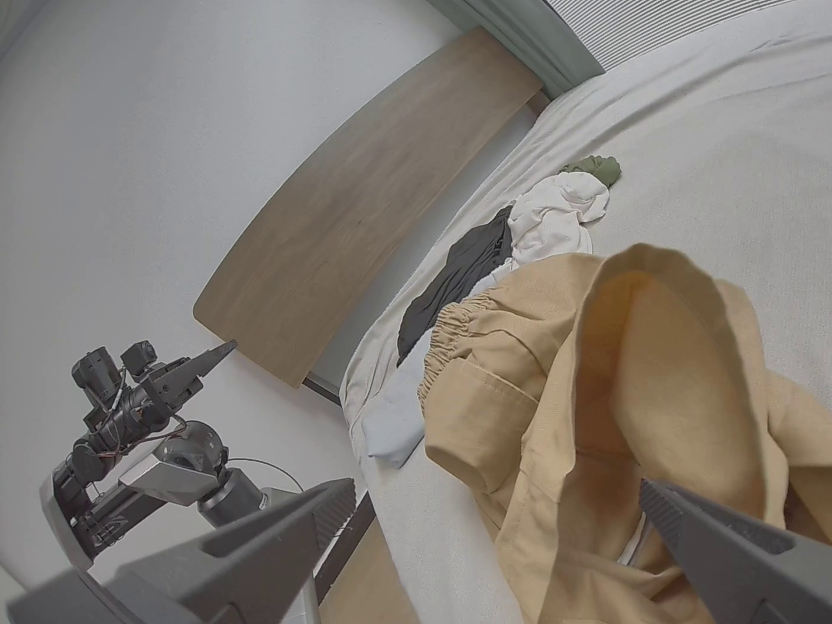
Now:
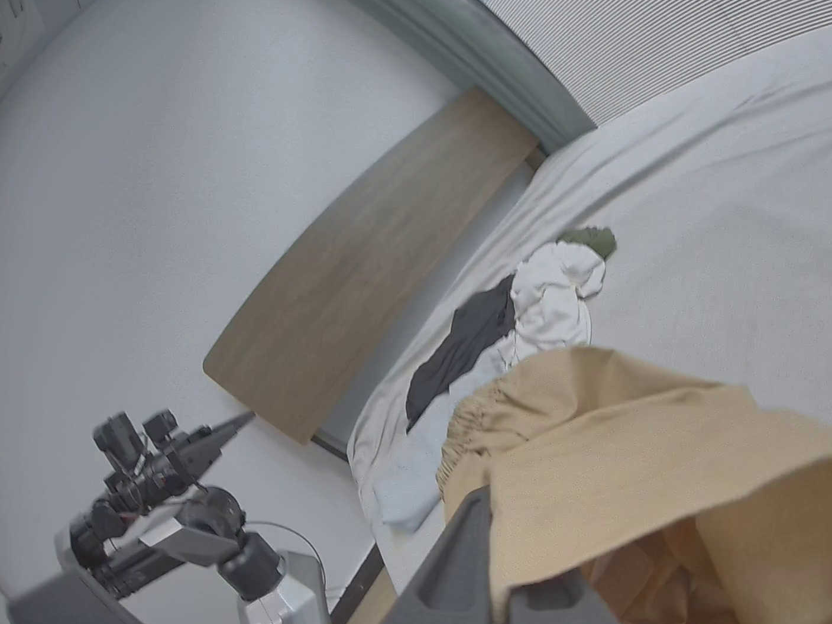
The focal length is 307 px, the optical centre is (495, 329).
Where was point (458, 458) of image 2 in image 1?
[441, 367]
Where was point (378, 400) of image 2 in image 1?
[371, 340]
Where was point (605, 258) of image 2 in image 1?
[609, 186]
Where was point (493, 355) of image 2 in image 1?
[487, 281]
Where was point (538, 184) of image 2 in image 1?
[542, 125]
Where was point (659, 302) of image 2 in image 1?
[666, 223]
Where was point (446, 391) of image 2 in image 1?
[438, 323]
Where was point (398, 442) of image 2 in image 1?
[389, 378]
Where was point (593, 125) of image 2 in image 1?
[601, 70]
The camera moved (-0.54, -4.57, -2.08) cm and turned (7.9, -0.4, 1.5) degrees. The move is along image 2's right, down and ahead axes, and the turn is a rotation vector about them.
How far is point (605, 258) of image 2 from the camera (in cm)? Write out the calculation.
Same point in image 1: (609, 186)
Lens distortion: too large to triangulate
Depth by eye ~ 46.5 cm
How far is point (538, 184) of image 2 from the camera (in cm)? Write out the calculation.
Same point in image 1: (542, 125)
Lens distortion: too large to triangulate
Depth by eye ~ 107.1 cm
